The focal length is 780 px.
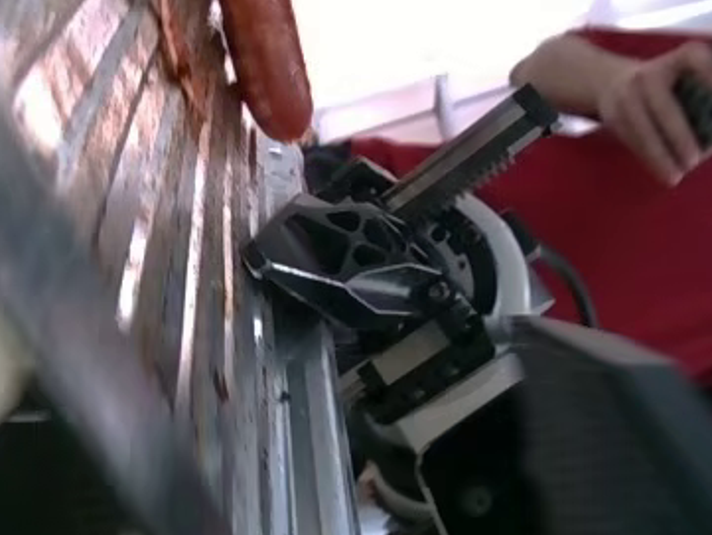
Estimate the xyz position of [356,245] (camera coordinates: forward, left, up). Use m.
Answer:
(0.197, 0.000, 0.005)

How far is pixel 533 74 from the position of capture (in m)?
0.875

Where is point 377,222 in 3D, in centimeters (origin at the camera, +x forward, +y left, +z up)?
(20.5, -0.5, 1.2)

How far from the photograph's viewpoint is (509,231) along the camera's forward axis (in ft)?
0.791

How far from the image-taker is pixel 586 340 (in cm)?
9.4

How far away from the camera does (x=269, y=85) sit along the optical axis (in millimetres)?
198

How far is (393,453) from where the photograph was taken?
21.1 centimetres

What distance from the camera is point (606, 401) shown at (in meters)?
0.082

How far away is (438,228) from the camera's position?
22.8 centimetres

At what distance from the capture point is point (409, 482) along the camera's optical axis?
0.685ft

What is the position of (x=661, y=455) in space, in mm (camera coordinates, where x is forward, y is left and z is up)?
(74, -27, -17)

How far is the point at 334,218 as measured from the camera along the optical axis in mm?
201
